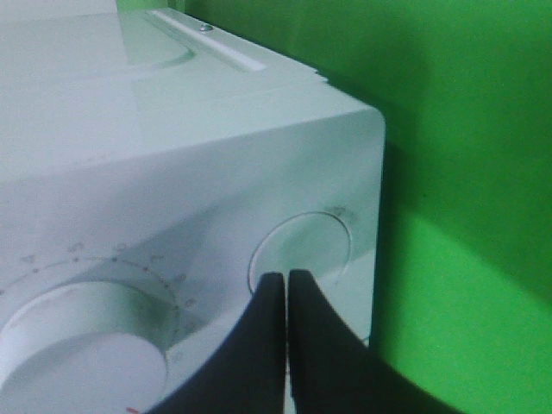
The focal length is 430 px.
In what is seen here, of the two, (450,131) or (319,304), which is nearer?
(319,304)

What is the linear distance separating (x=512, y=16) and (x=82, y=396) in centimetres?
12.6

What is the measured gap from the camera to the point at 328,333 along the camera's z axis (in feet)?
0.282

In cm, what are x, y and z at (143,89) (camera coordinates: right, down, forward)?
(-4.1, -3.2, 13.5)

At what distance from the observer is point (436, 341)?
147 mm

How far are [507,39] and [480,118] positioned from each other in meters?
0.020

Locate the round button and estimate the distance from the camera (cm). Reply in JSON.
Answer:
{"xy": [319, 237], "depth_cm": 12.8}

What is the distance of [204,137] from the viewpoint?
0.105m

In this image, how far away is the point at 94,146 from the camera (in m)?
0.100

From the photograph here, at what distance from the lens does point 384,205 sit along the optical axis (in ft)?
0.509

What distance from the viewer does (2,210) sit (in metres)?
0.088

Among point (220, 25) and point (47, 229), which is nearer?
point (47, 229)

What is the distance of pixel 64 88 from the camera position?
0.135 meters

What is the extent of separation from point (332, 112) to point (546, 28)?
0.164ft

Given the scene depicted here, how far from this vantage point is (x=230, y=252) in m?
0.117

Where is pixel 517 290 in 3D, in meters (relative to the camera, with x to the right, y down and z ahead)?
(0.062, 0.025, 0.112)

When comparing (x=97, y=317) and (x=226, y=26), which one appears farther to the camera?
(x=226, y=26)

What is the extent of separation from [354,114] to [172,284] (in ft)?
0.217
